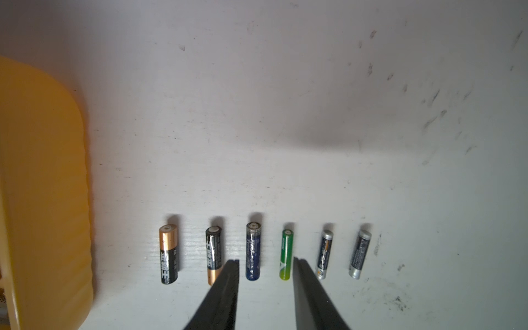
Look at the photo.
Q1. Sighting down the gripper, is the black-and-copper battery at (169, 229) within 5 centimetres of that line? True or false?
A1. False.

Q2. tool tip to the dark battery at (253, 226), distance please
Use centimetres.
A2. 6.7 centimetres.

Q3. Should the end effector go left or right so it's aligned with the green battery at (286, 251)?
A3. Right.

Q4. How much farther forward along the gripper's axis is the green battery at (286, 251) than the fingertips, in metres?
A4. 0.053 metres.

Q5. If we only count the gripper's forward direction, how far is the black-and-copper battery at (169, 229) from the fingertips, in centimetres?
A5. 5.6 centimetres.

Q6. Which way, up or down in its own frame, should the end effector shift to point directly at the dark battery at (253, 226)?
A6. Down.

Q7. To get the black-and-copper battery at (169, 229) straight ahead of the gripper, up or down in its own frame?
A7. Down.

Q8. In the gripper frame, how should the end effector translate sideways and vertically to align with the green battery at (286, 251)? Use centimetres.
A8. Right by 2.0 centimetres, down by 5.1 centimetres.

